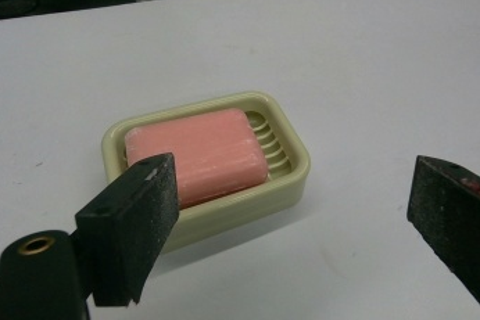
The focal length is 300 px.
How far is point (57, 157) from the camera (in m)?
0.213
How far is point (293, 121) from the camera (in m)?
0.258
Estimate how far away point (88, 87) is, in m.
0.255
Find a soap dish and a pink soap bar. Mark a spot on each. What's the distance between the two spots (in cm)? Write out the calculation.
Soap dish: at (228, 212), depth ≈ 17.8 cm
Pink soap bar: at (208, 139), depth ≈ 18.0 cm
Difference across the image ≈ 4.5 cm
Depth difference = 18.0 - 17.8 = 0.2 cm
Total distance = √(difference across the image² + depth difference²) = √(4.5² + 0.2²) = 4.5 cm
